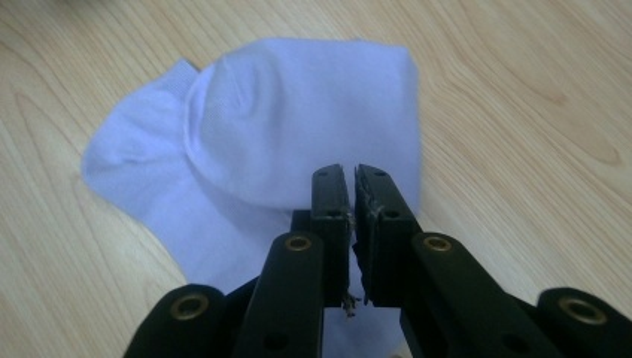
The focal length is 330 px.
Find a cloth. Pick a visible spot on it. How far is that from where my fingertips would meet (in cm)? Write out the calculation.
Where the fingertips would meet: pixel (341, 197), depth: about 11.2 cm
Cloth: pixel (209, 146), depth: about 14.9 cm
Forward = object depth - fingertip depth = 14.9 - 11.2 = 3.7 cm
Right of the fingertips: about -5.7 cm
Down from the fingertips: about -2.1 cm
Straight-line distance = sqrt(forward^2 + right^2 + down^2) = sqrt(3.7^2 + (-5.7)^2 + (-2.1)^2) = 7.1 cm
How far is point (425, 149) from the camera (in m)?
0.165
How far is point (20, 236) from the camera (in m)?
0.137
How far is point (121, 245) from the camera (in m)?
0.140
